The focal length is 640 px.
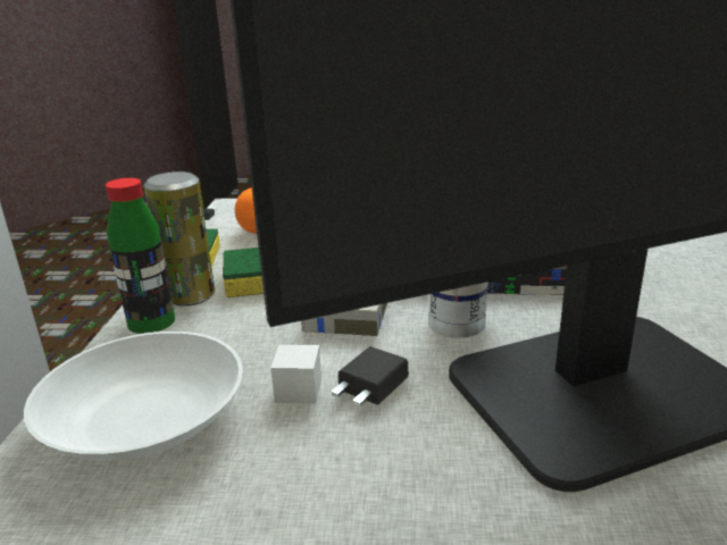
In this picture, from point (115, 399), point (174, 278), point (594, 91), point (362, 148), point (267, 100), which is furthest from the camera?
point (174, 278)

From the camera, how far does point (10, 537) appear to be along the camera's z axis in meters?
0.41

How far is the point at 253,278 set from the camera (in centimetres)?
69.3

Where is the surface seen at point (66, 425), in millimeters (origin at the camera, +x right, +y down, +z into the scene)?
(-225, 116, 492)

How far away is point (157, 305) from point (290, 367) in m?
0.19

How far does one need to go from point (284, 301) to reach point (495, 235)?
0.470 feet

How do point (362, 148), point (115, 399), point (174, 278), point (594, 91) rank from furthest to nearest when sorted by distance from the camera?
point (174, 278) > point (115, 399) > point (594, 91) > point (362, 148)

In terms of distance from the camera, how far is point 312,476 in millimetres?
447

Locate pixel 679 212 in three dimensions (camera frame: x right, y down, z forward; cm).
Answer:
(23.4, -4.4, 46.3)

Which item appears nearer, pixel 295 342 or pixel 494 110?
pixel 494 110

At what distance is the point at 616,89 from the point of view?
0.40 metres

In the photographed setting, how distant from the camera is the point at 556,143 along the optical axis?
40.0cm

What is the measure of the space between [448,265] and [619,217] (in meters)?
0.14

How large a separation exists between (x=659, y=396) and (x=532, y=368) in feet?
0.33

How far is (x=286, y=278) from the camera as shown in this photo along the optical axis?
14.65 inches

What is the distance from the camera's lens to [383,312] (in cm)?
64.4

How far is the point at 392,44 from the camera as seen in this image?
13.35 inches

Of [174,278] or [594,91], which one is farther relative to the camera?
[174,278]

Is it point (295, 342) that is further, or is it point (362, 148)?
point (295, 342)

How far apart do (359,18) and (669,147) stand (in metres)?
0.24

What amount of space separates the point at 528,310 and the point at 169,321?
364mm

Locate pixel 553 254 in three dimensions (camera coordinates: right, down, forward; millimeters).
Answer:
(132, -12, 437)

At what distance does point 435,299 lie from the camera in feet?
1.97
